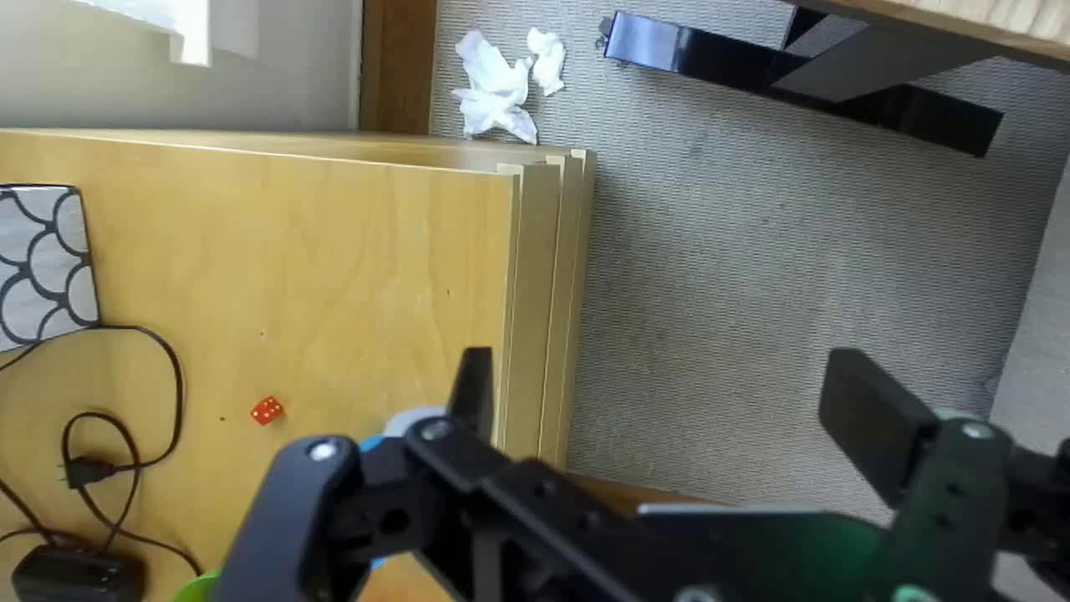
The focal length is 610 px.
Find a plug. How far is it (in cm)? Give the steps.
Pixel: (87, 471)
Edge pixels: (66, 476), (108, 462)
Apparent span = sqrt((108 - 66)**2 + (476 - 462)**2) = 44 px
Actual span ~ 3.7 cm
Depth = focal length * actual span / apparent span = 610 * 3.7 / 44 = 51.3 cm
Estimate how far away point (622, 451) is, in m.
1.250
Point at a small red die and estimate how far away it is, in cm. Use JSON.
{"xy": [265, 410], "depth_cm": 49.3}
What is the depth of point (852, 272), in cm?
109.0
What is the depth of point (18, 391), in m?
0.536
